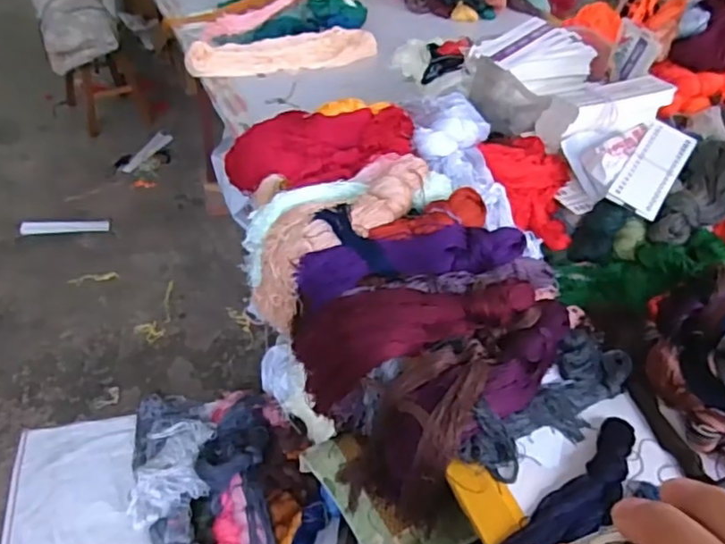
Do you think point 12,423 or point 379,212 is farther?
point 12,423

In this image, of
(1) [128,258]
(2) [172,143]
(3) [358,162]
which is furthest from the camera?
(2) [172,143]

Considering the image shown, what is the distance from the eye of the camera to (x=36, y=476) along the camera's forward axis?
145.4 cm

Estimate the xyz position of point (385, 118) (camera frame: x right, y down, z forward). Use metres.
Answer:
(0.047, -0.308, 1.258)

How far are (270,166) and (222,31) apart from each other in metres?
0.758

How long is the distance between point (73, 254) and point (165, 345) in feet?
1.741

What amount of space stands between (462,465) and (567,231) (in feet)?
1.824

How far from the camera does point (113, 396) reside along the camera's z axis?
5.387 feet

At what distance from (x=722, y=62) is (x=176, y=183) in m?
1.775

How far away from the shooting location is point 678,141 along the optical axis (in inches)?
47.73

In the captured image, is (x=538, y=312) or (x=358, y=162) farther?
(x=358, y=162)

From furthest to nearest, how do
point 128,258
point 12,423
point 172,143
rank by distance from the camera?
point 172,143 → point 128,258 → point 12,423

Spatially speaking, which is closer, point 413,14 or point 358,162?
point 358,162

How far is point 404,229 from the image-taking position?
1003 mm

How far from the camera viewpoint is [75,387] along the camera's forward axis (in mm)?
1659

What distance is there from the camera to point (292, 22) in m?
1.868

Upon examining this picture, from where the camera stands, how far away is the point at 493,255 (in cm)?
99.7

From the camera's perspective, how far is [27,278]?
6.340 ft

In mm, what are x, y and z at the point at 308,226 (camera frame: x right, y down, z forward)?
(-86, -73, 1003)

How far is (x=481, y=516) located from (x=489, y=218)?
1.768 ft

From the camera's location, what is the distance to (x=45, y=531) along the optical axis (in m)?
1.364

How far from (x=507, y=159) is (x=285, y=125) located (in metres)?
0.440

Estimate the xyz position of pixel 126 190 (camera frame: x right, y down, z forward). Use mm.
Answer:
(-872, -301, 2315)
